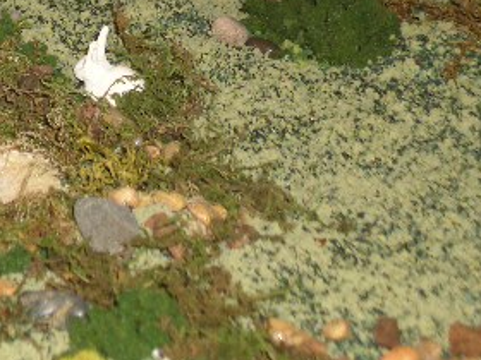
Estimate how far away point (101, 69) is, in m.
0.69
